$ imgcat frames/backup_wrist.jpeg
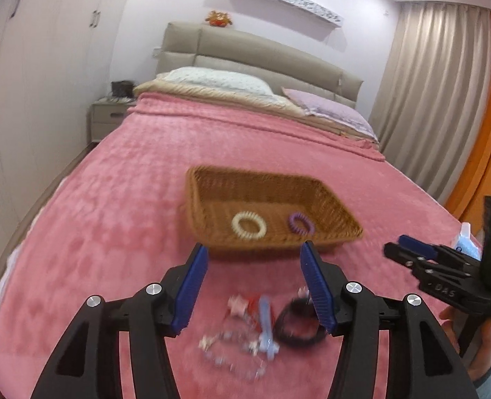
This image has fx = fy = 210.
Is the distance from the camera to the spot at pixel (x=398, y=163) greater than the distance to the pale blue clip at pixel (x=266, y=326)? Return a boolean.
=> True
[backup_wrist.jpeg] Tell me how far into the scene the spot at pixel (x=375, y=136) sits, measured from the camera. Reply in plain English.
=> The camera sees the spot at pixel (x=375, y=136) at a depth of 143.9 centimetres.
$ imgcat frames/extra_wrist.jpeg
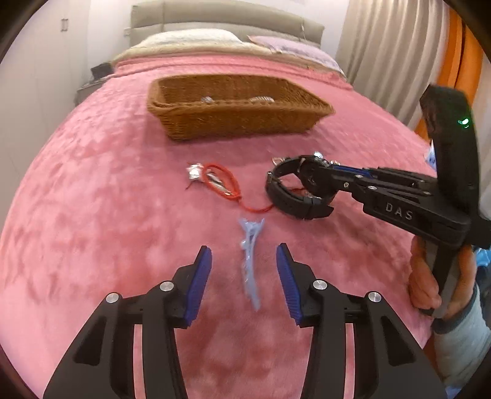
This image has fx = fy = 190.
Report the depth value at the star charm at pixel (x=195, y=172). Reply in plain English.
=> From the lens, the star charm at pixel (x=195, y=172) is about 18.5 centimetres away.
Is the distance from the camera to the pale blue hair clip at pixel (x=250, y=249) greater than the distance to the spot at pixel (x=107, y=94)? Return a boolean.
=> False
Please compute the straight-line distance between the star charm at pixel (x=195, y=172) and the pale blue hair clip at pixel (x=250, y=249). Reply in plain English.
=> The actual distance between the star charm at pixel (x=195, y=172) and the pale blue hair clip at pixel (x=250, y=249) is close to 9.5 centimetres.
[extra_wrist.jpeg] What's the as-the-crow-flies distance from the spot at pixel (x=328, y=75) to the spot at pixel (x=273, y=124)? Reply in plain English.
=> The spot at pixel (x=328, y=75) and the spot at pixel (x=273, y=124) sit about 136.5 centimetres from each other.
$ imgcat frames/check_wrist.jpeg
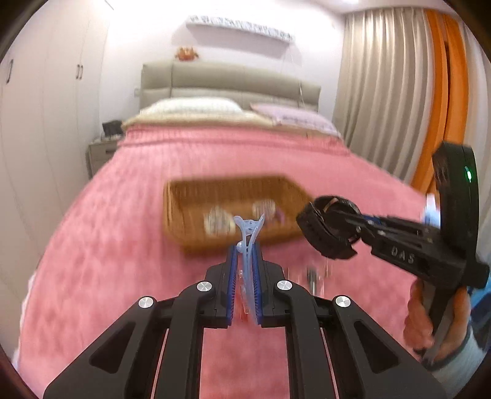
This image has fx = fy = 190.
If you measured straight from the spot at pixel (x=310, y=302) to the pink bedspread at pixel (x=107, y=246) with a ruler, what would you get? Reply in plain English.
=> Between the spot at pixel (x=310, y=302) and the pink bedspread at pixel (x=107, y=246), the distance is 32.7 centimetres.
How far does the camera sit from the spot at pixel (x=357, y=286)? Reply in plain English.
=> The spot at pixel (x=357, y=286) appears at a camera distance of 25.5 centimetres.
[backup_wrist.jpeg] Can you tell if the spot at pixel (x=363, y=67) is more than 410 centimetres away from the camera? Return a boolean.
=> False
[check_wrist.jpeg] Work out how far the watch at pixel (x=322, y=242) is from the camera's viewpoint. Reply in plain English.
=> From where the picture was taken, the watch at pixel (x=322, y=242) is about 15.2 centimetres away.
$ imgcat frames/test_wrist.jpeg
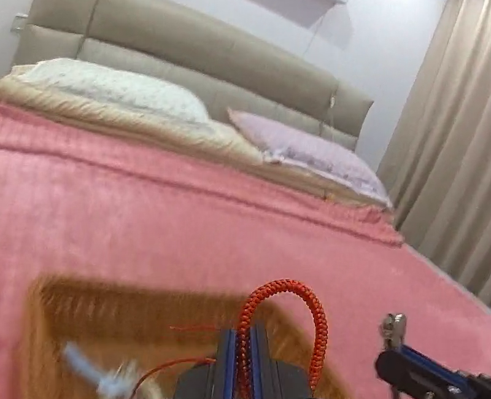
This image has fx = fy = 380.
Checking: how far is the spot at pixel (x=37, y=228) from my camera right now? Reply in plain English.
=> The z-distance from the camera to the spot at pixel (x=37, y=228) is 50.6 centimetres.
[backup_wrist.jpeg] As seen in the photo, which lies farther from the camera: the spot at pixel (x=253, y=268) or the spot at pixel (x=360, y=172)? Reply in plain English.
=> Comparing the spot at pixel (x=360, y=172) and the spot at pixel (x=253, y=268), the more distant object is the spot at pixel (x=360, y=172).
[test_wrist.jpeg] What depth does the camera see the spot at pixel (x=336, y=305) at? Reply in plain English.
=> In camera coordinates, the spot at pixel (x=336, y=305) has a depth of 66.8 centimetres.
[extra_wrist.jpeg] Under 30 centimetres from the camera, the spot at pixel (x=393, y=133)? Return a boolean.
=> False
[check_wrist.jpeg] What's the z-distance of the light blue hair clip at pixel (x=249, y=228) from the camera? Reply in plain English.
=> The camera is separated from the light blue hair clip at pixel (x=249, y=228) by 14.2 centimetres.
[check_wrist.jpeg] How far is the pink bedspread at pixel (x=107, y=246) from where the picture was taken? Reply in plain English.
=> Looking through the camera, the pink bedspread at pixel (x=107, y=246) is about 25.7 centimetres away.
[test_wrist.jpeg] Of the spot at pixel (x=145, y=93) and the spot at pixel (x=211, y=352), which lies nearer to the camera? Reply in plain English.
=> Between the spot at pixel (x=145, y=93) and the spot at pixel (x=211, y=352), the one more in the foreground is the spot at pixel (x=211, y=352).
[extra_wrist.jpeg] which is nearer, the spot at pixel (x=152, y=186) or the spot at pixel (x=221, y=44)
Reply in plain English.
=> The nearer to the camera, of the spot at pixel (x=152, y=186) and the spot at pixel (x=221, y=44), is the spot at pixel (x=152, y=186).
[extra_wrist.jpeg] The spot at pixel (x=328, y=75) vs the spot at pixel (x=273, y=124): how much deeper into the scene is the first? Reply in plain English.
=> Compared with the spot at pixel (x=273, y=124), the spot at pixel (x=328, y=75) is farther from the lens by 85.6 centimetres.
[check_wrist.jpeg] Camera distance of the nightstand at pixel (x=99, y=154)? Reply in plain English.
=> Seen from the camera, the nightstand at pixel (x=99, y=154) lies at a depth of 127.0 centimetres.
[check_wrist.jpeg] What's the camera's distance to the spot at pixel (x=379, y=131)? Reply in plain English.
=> The range from the camera to the spot at pixel (x=379, y=131) is 156.1 centimetres.
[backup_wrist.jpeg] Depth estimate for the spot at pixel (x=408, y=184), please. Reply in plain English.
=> Looking through the camera, the spot at pixel (x=408, y=184) is about 97.4 centimetres away.
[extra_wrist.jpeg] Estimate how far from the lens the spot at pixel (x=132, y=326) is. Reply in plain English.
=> From the lens, the spot at pixel (x=132, y=326) is about 6.0 centimetres away.
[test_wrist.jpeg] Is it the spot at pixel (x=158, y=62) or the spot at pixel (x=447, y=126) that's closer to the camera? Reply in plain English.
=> Measured from the camera, the closer of the spot at pixel (x=158, y=62) and the spot at pixel (x=447, y=126) is the spot at pixel (x=158, y=62).
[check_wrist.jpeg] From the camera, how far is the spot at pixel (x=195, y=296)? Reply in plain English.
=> The depth at the spot at pixel (x=195, y=296) is 7.3 centimetres.
